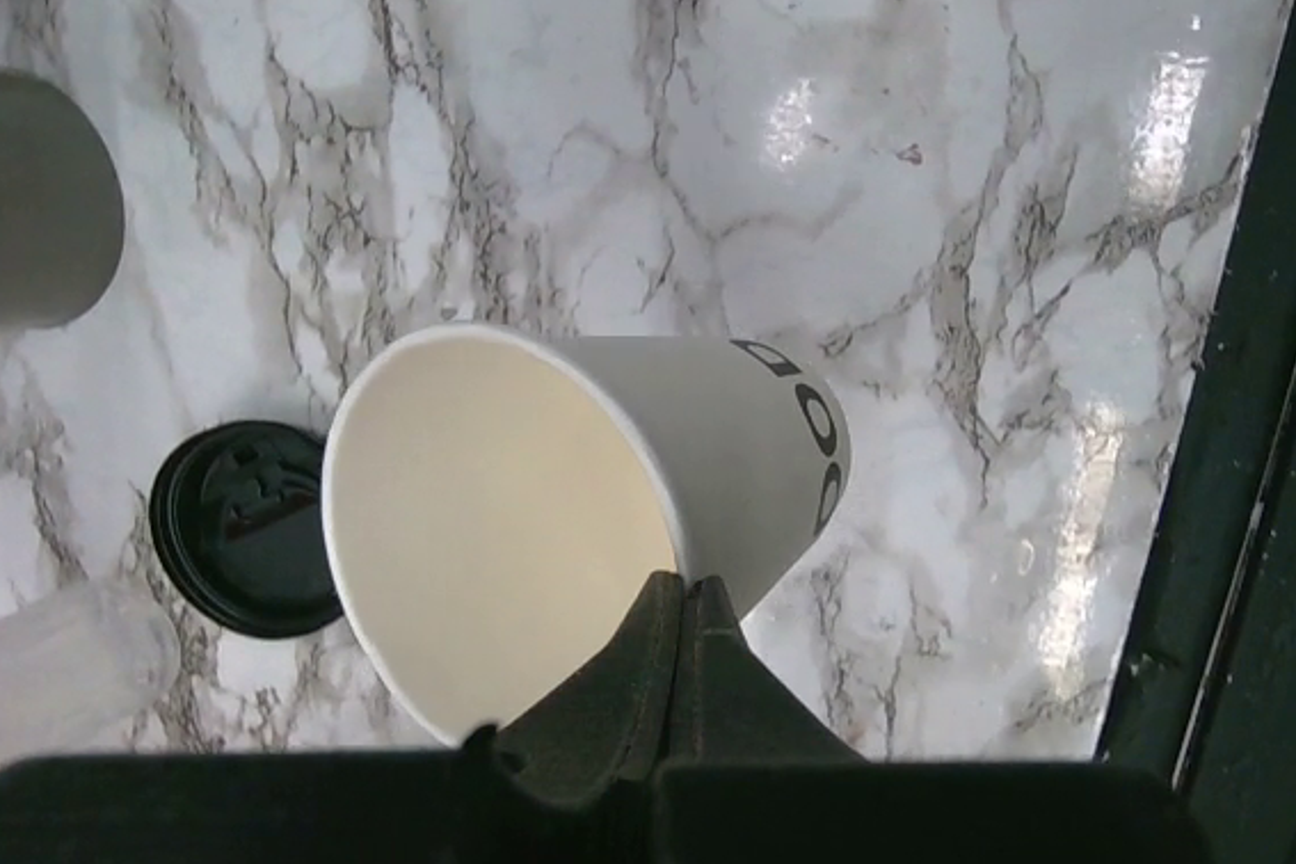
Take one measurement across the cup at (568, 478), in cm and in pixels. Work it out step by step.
True size ≈ 11.8 cm
Opposite edges: (337, 583), (810, 369)
Size in the image = √((810 - 337)² + (583 - 369)²) = 519 px
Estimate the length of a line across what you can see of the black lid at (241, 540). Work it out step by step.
True size ≈ 8.9 cm
Opposite edges: (228, 423), (252, 636)
Size in the image = √((252 - 228)² + (636 - 423)²) = 214 px
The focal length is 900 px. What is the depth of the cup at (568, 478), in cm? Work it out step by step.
Distance = focal length × true size / size in the image = 900 × 11.8 / 519 = 20.5 cm
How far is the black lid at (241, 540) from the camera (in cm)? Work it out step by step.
Distance = focal length × true size / size in the image = 900 × 8.9 / 214 = 37.4 cm
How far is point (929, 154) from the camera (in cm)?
30.6
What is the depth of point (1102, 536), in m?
0.324
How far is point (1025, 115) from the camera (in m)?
0.298
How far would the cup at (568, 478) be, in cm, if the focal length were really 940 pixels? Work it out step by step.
Distance = focal length × true size / size in the image = 940 × 11.8 / 519 = 21.4 cm
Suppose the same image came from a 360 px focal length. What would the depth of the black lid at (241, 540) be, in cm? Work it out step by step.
Distance = focal length × true size / size in the image = 360 × 8.9 / 214 = 15.0 cm
